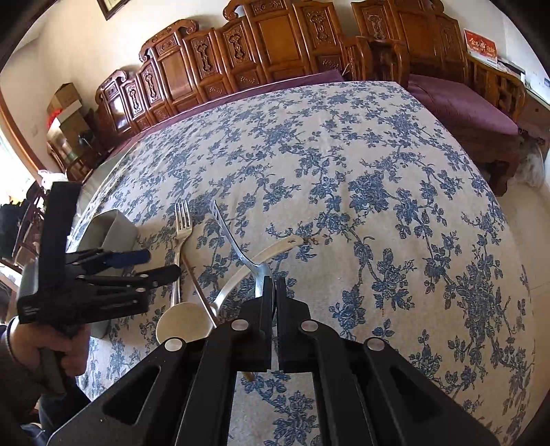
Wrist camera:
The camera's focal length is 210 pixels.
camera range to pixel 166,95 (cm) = 111.2
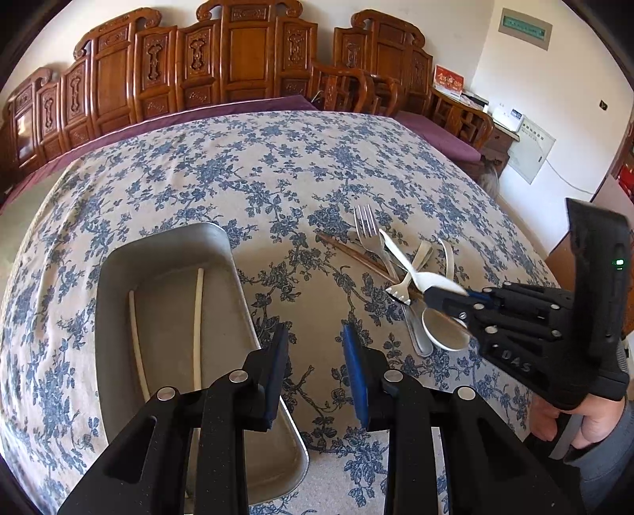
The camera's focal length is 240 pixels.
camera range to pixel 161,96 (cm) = 75.6
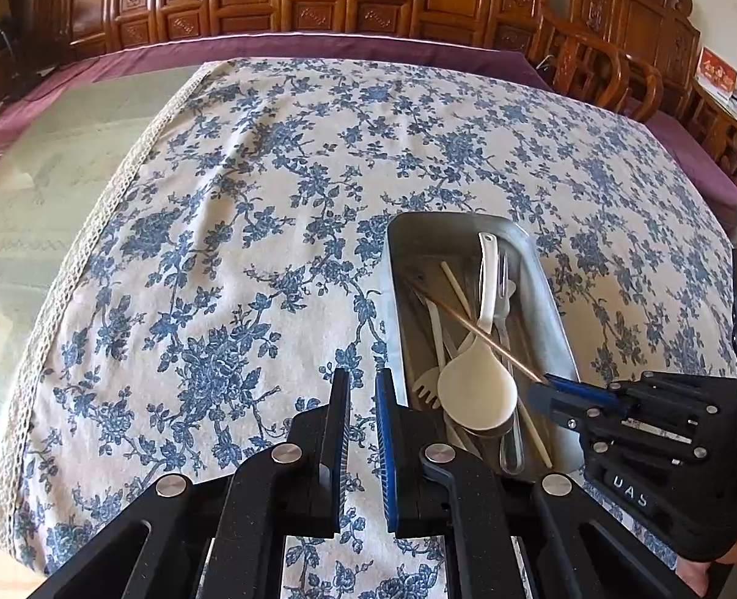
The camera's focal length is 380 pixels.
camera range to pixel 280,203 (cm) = 35.7
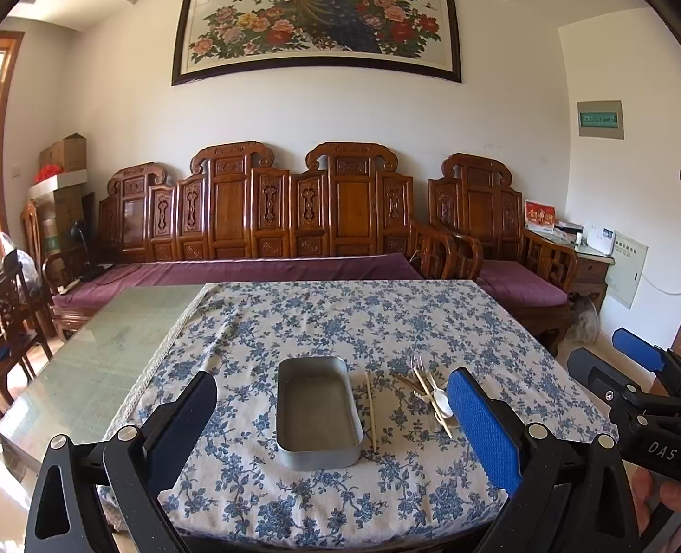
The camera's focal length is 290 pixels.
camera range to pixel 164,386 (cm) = 46.4
